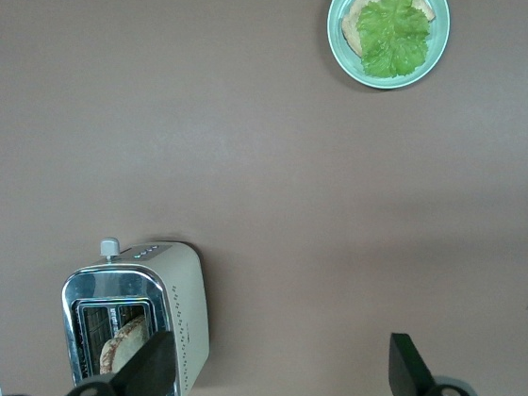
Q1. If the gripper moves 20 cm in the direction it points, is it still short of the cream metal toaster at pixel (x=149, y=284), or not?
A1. Yes

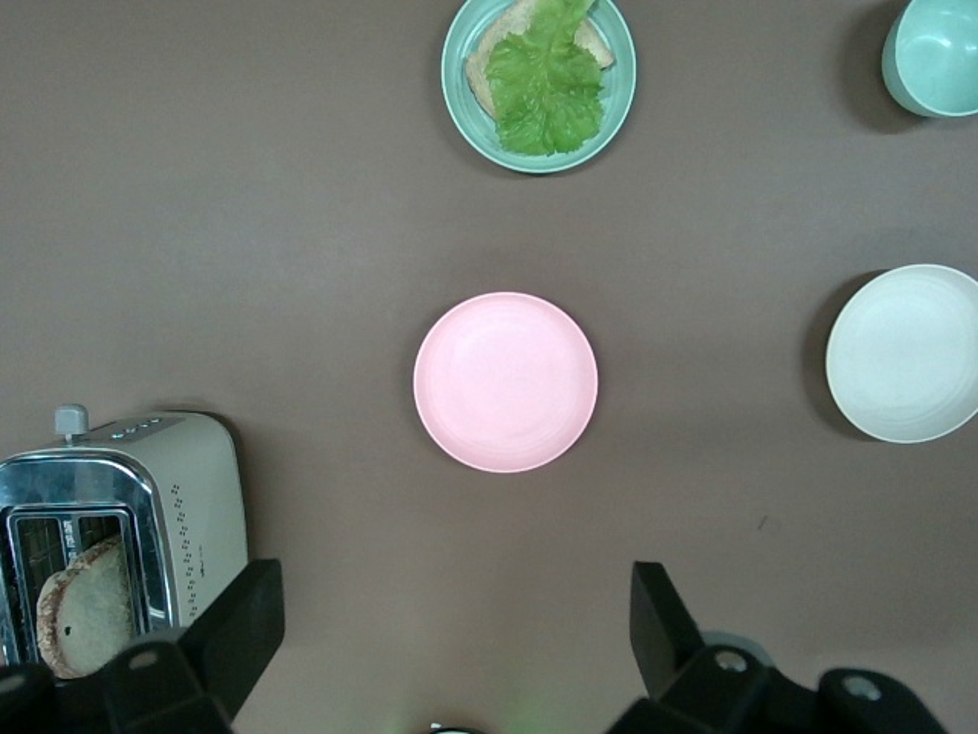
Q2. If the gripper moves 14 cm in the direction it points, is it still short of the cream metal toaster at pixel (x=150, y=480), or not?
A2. Yes

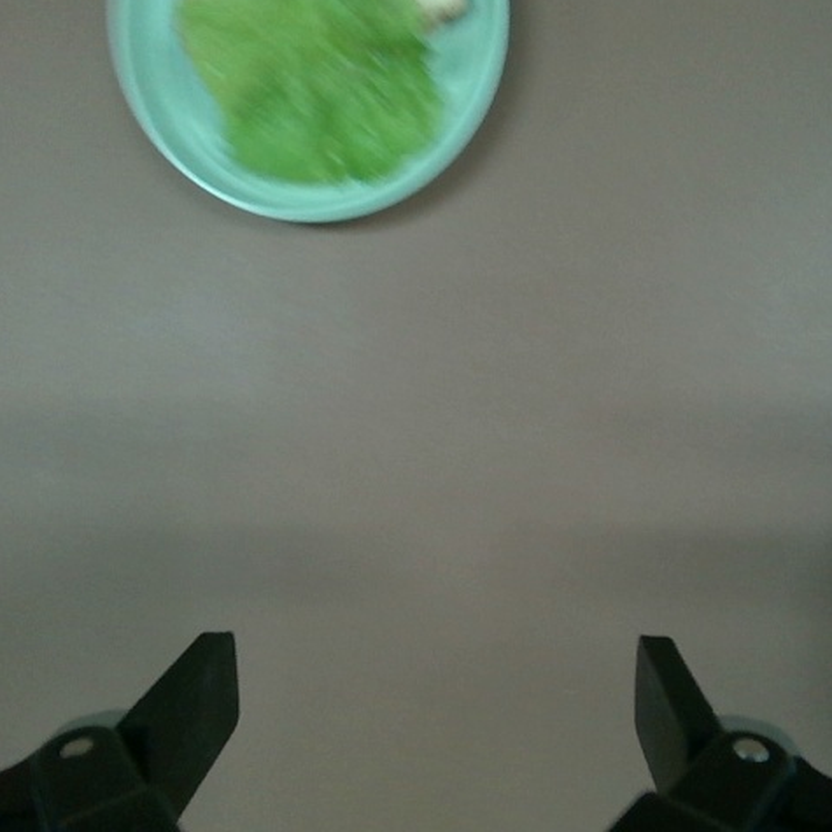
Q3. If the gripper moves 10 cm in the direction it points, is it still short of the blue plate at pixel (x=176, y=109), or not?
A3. Yes

